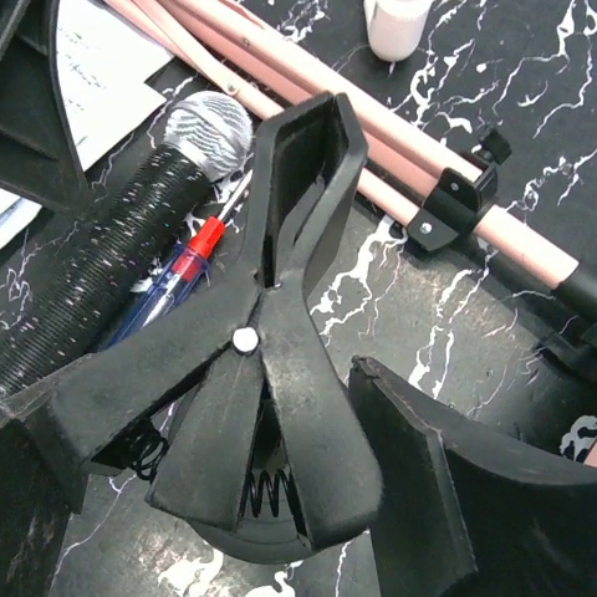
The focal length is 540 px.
After a horizontal flip of this frame, like a selfie preview, where would the black grey-headed microphone appear: left or right?
a. right
b. left
a
If the camera were pointing due south, would the black clip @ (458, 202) be east or west of the black grey-headed microphone?
a. east
b. west
b
If the gripper needs to retreat from the black clip, does it go right or left from the camera's viewpoint?
a. right
b. left
b
